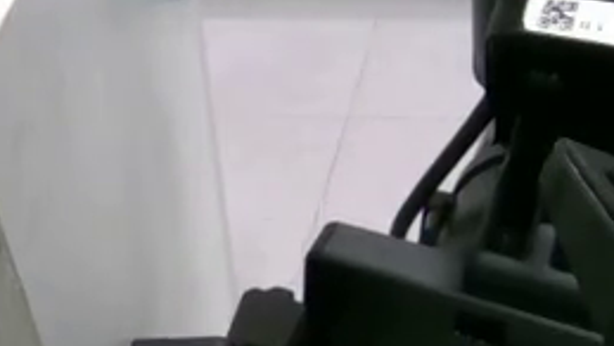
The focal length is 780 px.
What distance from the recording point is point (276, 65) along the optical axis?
4.998 feet

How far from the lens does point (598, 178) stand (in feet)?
0.409

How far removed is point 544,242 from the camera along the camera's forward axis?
0.683 feet

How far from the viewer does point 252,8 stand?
1695mm

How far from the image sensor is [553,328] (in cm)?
19.8

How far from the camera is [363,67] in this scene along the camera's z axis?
1.506 metres

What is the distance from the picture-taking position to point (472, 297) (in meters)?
0.204

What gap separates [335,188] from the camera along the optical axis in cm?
123.4
